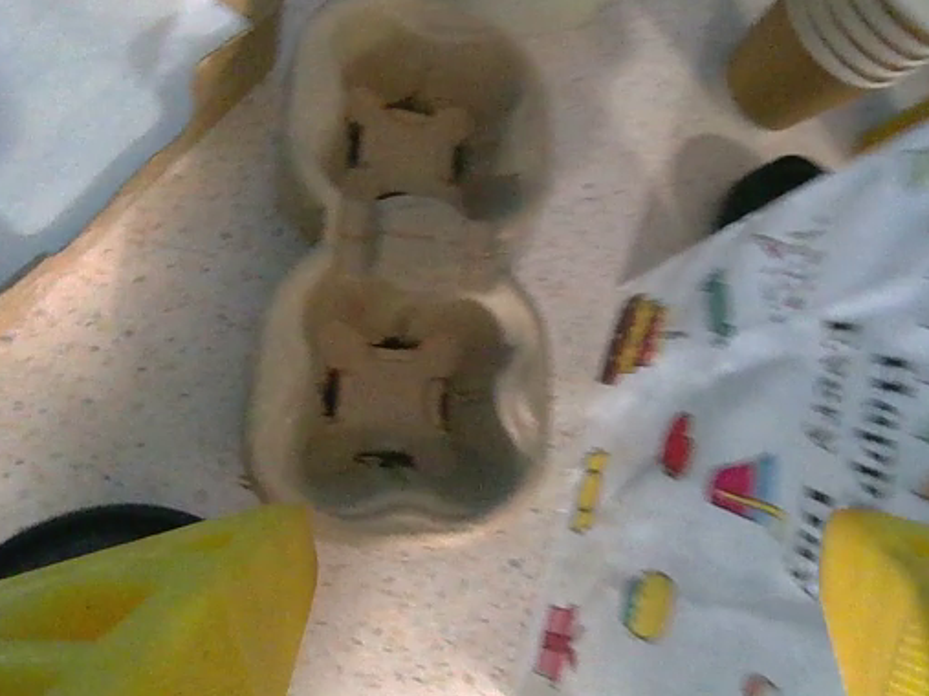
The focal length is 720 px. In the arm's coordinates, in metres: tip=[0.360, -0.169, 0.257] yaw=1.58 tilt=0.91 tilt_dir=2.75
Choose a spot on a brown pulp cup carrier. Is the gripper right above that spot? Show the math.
Brown pulp cup carrier: pixel (398, 405)
Where the gripper would land: (344, 541)
Error right in the image ≈ 0.023 m
Error up in the image ≈ 0.053 m
Image right, in the arm's axes = (cos(yaw), sin(yaw)) = (cos(1.58), sin(1.58)) = (-0.009, 1.000)
Image up, in the arm's axes = (-sin(yaw), cos(yaw)) = (-1.000, -0.009)
Move = error right × image right + error up × image up = 0.023 × (-0.009, 1.000) + 0.053 × (-1.000, -0.009) = (-0.053, 0.023) m
Goal = tip + move = (0.360, -0.169) + (-0.053, 0.023) = (0.307, -0.146) m
Length of the move = √((-0.053)² + 0.023²) = 0.058 m
Lined up (within 0.02 m)? 0.058 ≥ 0.02, so no
